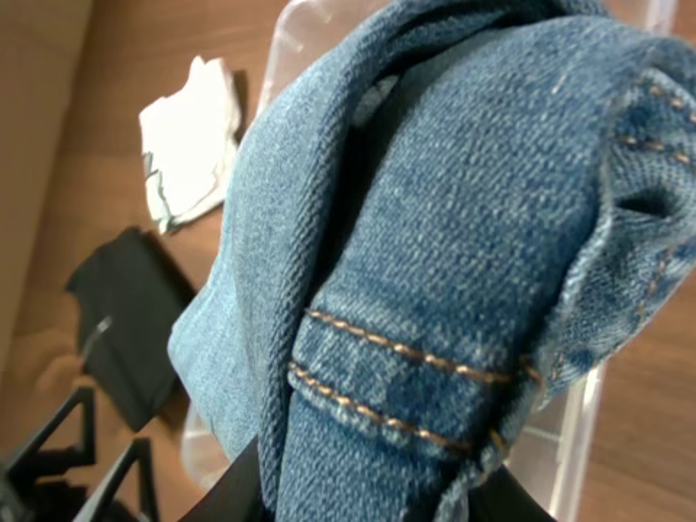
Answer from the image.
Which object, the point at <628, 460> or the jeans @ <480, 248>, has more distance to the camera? The point at <628, 460>.
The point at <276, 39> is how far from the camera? 37.3 centimeters.
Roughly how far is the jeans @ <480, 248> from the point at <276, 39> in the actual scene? 36.7 centimeters.
